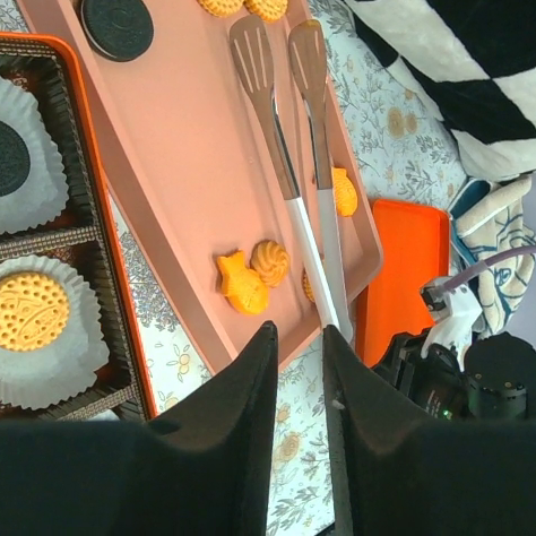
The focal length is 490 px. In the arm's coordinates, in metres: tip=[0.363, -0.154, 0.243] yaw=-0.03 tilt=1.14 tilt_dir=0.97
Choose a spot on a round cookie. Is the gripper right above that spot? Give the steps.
Round cookie: pixel (25, 309)
Where the gripper would land: (33, 299)
Offset right in the image: about -0.004 m
Offset up in the image: about -0.006 m
Image right, in the arm's axes = (cos(yaw), sin(yaw)) = (cos(-0.03), sin(-0.03)) = (1.000, -0.030)
Image up, in the arm's axes = (-sin(yaw), cos(yaw)) = (0.030, 1.000)
Move = offset right * image right + offset up * image up = -0.004 * (1.000, -0.030) + (-0.006) * (0.030, 1.000) = (-0.004, -0.006) m
Target = tip + move = (0.363, -0.154) + (-0.004, -0.006) = (0.359, -0.160) m
Length of the move = sqrt((-0.004)^2 + (-0.006)^2) = 0.007 m
Lined up (within 0.02 m)? 0.007 < 0.02, so yes
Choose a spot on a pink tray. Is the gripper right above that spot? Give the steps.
Pink tray: pixel (191, 179)
Where the gripper would land: (33, 299)
Offset right in the image: about 0.112 m
Offset up in the image: about 0.086 m
Image right, in the arm's axes = (cos(yaw), sin(yaw)) = (cos(-0.03), sin(-0.03)) = (1.000, -0.030)
Image up, in the arm's axes = (-sin(yaw), cos(yaw)) = (0.030, 1.000)
Move = offset right * image right + offset up * image up = 0.112 * (1.000, -0.030) + 0.086 * (0.030, 1.000) = (0.115, 0.083) m
Target = tip + move = (0.363, -0.154) + (0.115, 0.083) = (0.478, -0.071) m
Length of the move = sqrt(0.115^2 + 0.083^2) = 0.142 m
Lined up (within 0.02 m)? 0.142 >= 0.02, so no
